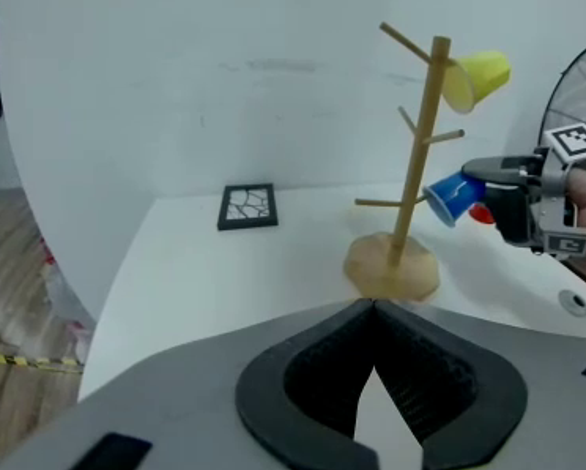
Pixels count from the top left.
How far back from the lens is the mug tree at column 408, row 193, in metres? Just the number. 0.286
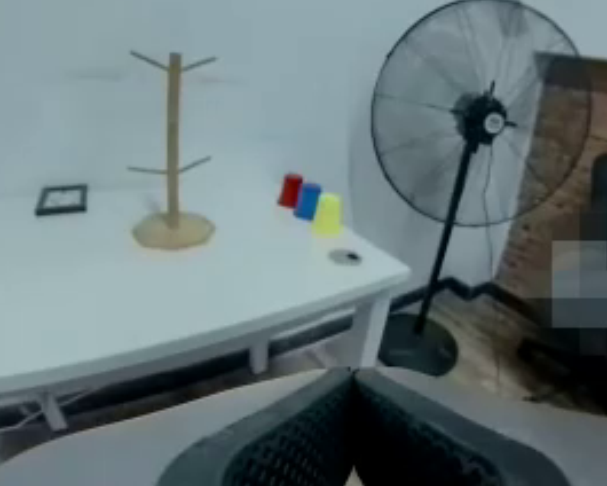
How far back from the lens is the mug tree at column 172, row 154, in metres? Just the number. 0.626
